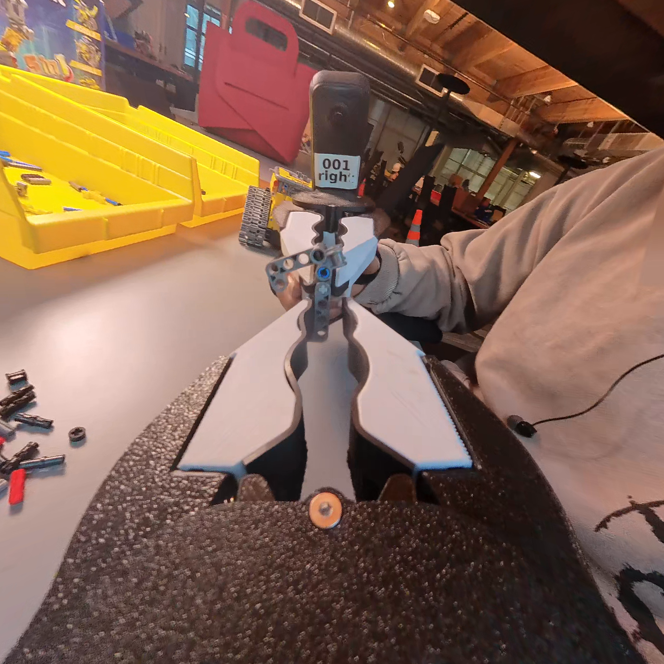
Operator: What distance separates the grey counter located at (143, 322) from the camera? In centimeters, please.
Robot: Roughly 25.2 centimeters.
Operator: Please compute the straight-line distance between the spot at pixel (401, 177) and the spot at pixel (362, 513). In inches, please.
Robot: It comes to 62.0 inches.
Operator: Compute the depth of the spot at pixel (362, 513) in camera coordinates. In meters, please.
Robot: Maybe 0.052 meters.
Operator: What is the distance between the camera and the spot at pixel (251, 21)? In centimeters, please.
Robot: It's 77.3 centimeters away.
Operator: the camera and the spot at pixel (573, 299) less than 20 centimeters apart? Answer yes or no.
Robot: no
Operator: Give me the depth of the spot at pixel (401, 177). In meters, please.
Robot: Close to 1.375 meters.
